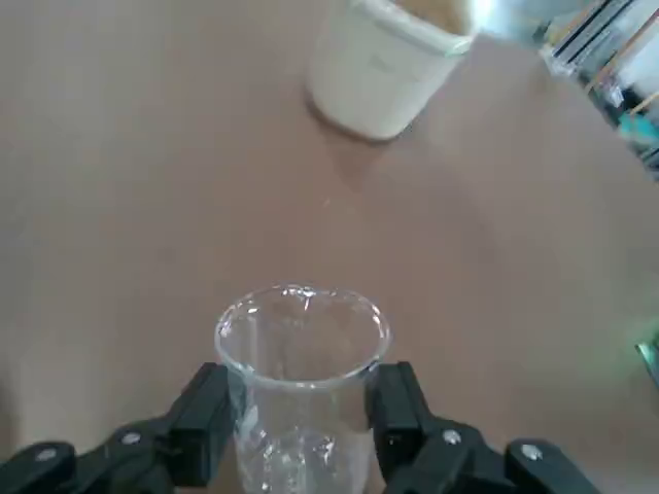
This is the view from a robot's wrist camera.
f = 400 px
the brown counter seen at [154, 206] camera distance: 12 in
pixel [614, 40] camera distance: 108 in
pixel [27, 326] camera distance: 9 in
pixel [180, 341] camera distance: 10 in
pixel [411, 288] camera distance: 14 in
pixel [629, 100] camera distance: 113 in
